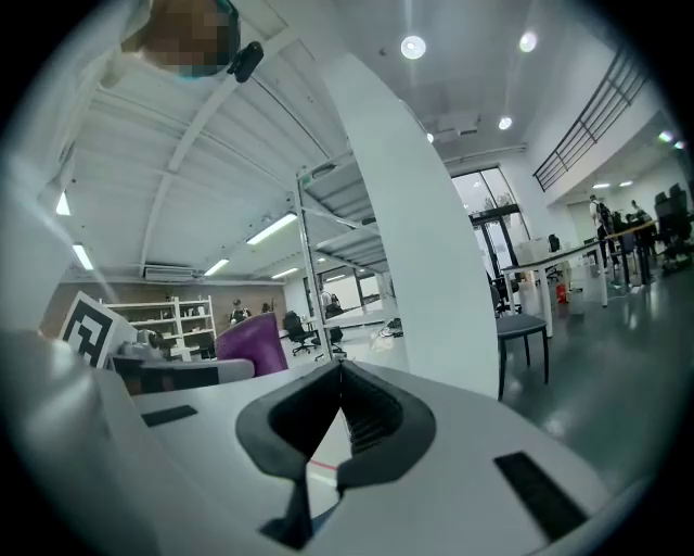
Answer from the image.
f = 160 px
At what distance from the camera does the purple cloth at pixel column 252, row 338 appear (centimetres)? 16.0
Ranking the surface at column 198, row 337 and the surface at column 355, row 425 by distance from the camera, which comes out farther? surface at column 198, row 337
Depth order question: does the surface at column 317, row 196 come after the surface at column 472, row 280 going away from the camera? yes
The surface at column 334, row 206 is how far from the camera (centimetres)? 127.7
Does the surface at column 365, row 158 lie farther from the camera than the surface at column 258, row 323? yes
